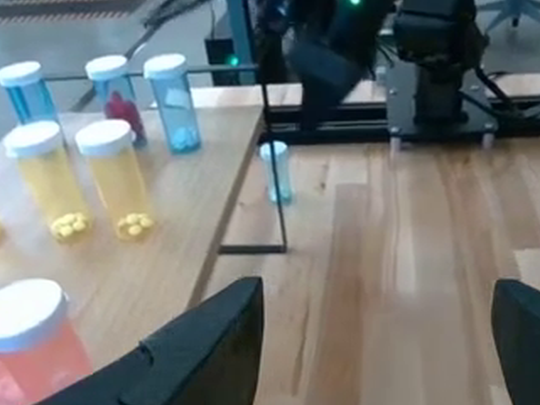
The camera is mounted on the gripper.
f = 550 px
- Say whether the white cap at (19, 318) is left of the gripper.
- Yes.
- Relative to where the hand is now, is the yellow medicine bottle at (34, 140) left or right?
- Left.
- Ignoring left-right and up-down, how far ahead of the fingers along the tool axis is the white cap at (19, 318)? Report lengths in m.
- 0.052 m.
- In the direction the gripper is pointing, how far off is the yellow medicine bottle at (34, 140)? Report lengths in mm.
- 171 mm.
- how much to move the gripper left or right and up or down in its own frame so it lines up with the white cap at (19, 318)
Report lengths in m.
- 0.111 m left; 0.035 m down.
